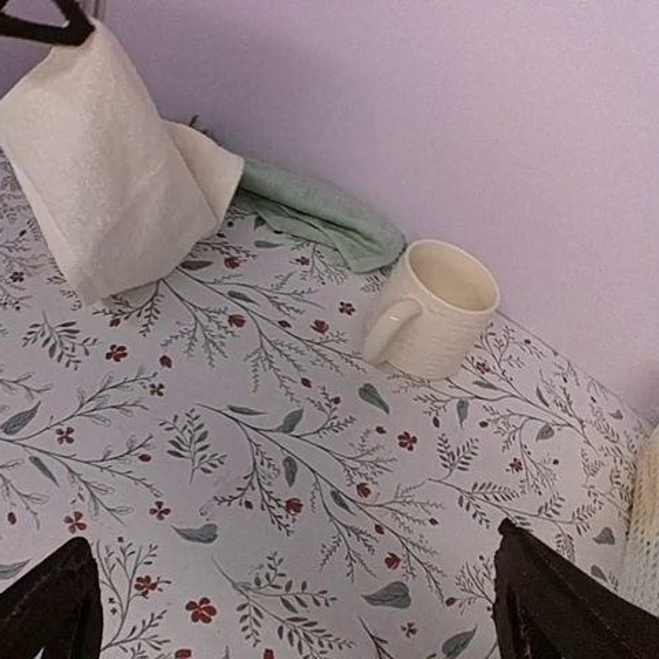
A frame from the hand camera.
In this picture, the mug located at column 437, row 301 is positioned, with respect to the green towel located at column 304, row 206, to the right.
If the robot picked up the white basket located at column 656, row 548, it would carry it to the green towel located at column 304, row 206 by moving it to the left in the frame.
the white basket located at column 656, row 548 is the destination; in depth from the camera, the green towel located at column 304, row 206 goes closer
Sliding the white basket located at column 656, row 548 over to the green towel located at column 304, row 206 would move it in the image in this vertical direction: up.
